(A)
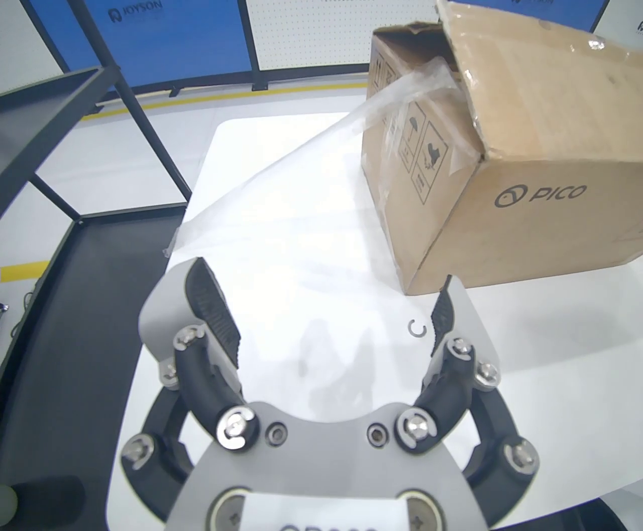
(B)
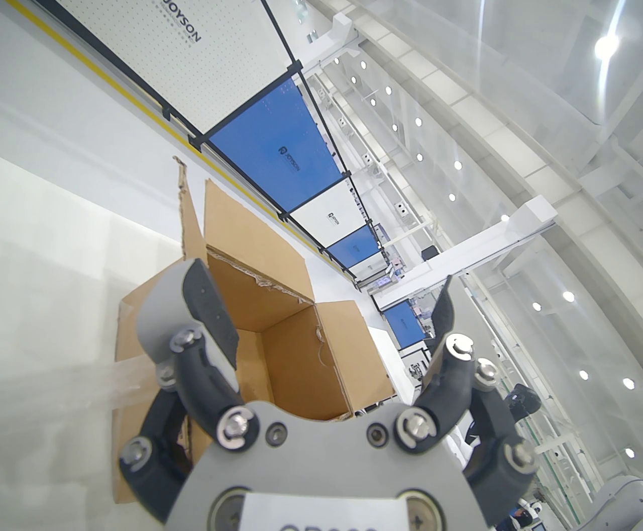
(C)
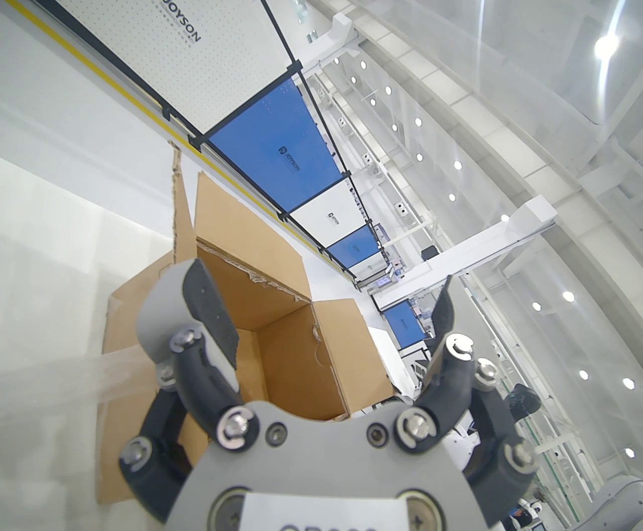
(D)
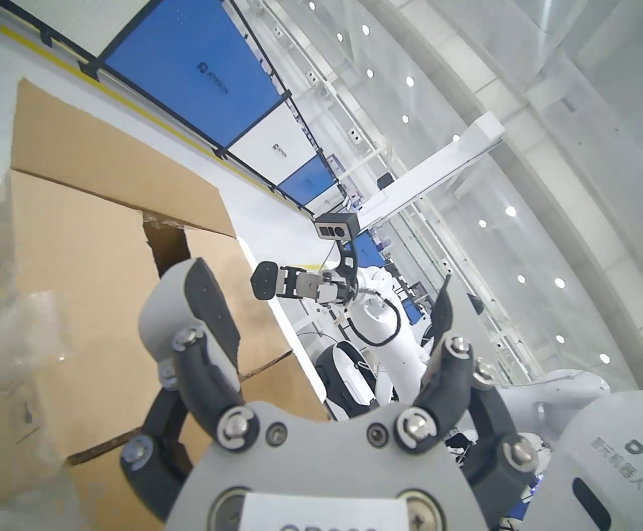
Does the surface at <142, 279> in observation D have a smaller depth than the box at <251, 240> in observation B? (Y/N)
Y
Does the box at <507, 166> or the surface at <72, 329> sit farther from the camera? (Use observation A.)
The surface at <72, 329>
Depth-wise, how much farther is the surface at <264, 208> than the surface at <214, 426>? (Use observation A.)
27.5 centimetres
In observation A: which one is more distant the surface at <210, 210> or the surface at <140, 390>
The surface at <210, 210>
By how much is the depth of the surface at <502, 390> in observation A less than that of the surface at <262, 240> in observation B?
21.9 centimetres
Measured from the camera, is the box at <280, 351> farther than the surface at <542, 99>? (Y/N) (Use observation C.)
N
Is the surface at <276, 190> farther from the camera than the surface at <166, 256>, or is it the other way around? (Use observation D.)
The surface at <276, 190>
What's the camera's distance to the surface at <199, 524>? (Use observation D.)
4.5 centimetres
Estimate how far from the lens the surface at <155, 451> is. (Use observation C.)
6.6 centimetres
